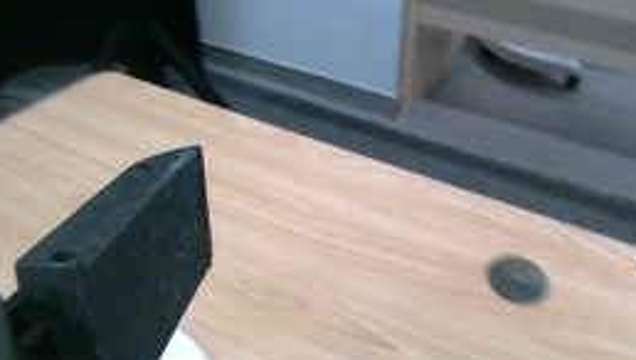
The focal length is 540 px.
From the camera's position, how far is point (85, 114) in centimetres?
62.2

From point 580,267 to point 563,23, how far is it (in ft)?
3.318

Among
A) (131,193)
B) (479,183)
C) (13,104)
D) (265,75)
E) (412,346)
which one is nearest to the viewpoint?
(131,193)

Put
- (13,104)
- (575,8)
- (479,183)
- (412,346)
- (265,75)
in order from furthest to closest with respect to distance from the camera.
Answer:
(265,75) → (13,104) → (479,183) → (575,8) → (412,346)

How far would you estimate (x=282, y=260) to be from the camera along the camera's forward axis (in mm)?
450

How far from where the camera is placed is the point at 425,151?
1.505 m

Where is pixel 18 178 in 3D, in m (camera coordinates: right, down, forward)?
(-0.278, -0.003, 0.539)

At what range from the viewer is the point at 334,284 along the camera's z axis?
428 millimetres

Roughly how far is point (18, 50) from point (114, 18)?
26.5 centimetres

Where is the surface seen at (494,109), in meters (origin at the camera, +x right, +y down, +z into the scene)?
(0.566, -0.225, 1.656)

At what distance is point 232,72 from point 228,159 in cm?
135.8

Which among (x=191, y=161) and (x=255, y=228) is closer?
(x=191, y=161)

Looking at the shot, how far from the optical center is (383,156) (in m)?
1.492

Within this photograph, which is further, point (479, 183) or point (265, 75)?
point (265, 75)

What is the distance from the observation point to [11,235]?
483 mm

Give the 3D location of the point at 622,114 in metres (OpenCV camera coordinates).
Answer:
(0.988, -0.209, 1.623)

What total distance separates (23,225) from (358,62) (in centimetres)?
123.3

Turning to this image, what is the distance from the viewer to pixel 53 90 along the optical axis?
1606mm

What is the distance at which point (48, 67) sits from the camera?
64.26 inches

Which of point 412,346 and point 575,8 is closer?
point 412,346

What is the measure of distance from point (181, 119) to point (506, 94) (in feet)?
4.520

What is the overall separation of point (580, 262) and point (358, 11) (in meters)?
1.195

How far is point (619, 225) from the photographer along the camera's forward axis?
125.2 cm
